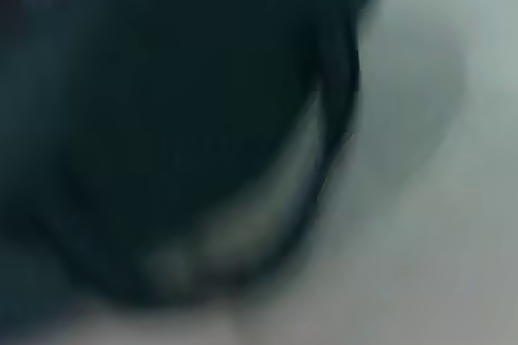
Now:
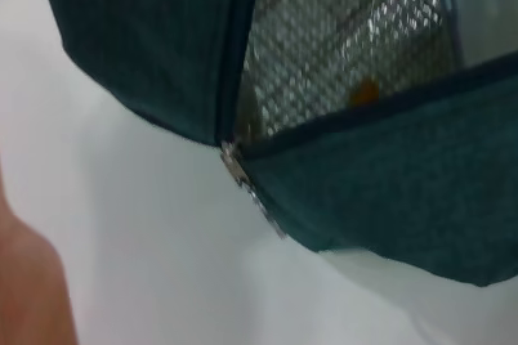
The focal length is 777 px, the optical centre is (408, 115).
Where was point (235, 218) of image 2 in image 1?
out of view
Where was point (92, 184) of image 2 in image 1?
out of view
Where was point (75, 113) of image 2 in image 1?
out of view
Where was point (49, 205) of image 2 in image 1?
out of view
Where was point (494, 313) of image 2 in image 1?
out of view
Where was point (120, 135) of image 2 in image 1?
out of view
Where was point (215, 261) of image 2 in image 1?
out of view
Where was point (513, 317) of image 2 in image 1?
out of view
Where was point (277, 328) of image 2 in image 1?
out of view
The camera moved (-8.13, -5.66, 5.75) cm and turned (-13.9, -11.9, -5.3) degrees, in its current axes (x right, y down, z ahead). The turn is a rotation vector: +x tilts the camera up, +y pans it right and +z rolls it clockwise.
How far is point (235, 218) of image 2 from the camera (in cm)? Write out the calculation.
In image 1: out of view, so can't triangulate
Depth ~ 35.3 cm
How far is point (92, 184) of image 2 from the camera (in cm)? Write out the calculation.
In image 1: out of view, so can't triangulate
Depth ~ 38.8 cm
